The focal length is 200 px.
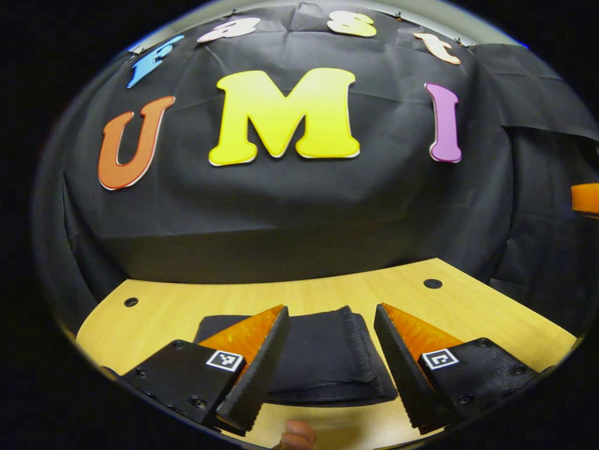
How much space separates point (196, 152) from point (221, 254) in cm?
28.3

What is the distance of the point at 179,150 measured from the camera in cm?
39.2

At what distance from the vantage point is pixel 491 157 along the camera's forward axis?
0.41 metres

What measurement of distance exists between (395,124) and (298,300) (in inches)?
21.16

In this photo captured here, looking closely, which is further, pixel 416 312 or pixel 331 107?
pixel 331 107

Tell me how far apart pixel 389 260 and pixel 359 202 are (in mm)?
225

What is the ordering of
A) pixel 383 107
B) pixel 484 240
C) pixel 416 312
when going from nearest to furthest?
pixel 416 312 → pixel 383 107 → pixel 484 240

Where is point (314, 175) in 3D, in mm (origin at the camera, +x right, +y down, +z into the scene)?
(30, -123, 429)

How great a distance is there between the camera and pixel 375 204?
45.0cm

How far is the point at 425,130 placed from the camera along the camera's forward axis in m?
0.39

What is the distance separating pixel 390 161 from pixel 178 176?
1.680 ft

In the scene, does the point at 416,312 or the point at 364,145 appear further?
the point at 364,145

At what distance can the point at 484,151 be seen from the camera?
407 millimetres

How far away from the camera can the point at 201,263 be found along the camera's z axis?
475mm

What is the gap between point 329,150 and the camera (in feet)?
1.36

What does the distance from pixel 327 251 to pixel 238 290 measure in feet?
0.87

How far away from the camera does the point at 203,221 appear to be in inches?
17.21

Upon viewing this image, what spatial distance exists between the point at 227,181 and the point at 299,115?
23.2 centimetres

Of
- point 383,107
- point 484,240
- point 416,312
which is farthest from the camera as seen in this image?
point 484,240

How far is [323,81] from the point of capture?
0.37 m

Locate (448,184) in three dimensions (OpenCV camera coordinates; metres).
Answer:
(0.415, -0.136, 0.441)

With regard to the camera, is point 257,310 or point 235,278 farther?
point 235,278

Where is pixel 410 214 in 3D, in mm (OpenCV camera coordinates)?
(289, -34, 466)
